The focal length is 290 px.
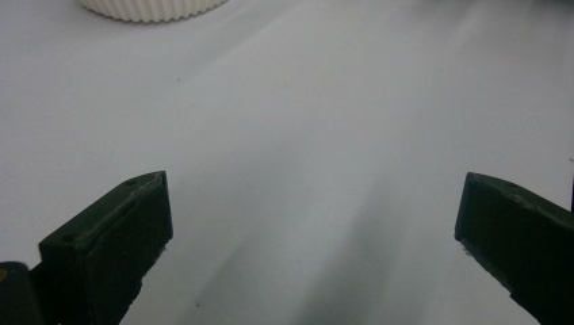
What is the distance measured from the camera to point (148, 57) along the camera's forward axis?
0.197 m

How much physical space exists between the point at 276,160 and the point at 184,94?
0.074m

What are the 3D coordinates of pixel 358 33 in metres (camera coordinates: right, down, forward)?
(0.057, -0.104, 0.234)

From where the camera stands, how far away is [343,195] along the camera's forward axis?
15.1 cm

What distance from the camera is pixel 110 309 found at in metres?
0.061

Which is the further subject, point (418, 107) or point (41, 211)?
point (418, 107)

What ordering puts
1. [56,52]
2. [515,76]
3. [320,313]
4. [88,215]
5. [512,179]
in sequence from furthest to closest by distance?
1. [515,76]
2. [56,52]
3. [512,179]
4. [320,313]
5. [88,215]

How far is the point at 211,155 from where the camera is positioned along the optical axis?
158 millimetres

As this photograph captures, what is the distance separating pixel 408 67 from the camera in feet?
0.707

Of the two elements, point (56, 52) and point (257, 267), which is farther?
point (56, 52)

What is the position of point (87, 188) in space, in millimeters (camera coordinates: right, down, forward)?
(-97, 13, 141)

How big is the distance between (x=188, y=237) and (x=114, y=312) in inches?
2.76

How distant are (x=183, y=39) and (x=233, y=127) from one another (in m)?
0.091

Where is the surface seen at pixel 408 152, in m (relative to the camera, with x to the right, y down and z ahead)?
(0.070, -0.006, 0.171)

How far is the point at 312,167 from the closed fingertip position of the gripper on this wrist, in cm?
4.6

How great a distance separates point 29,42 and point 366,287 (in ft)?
0.838

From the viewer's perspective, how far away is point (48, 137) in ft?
0.509

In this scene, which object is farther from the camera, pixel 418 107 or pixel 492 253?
pixel 418 107

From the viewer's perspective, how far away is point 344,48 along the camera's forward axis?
0.221 metres

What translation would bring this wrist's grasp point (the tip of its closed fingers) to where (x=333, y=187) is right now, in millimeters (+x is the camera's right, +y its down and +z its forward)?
(15, 5, 40)

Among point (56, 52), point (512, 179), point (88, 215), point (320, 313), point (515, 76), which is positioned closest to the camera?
point (88, 215)

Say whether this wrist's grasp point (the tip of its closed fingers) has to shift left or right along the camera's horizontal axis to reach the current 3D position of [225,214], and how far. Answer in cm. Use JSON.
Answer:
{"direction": "left", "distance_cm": 3.9}

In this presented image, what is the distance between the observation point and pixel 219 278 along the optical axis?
4.87 inches

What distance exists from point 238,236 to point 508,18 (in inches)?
12.25

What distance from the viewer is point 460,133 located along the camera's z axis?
18.3cm

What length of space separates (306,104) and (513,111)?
5.62 inches

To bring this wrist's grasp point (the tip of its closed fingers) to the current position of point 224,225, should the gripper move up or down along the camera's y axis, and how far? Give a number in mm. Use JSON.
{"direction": "down", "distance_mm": 22}
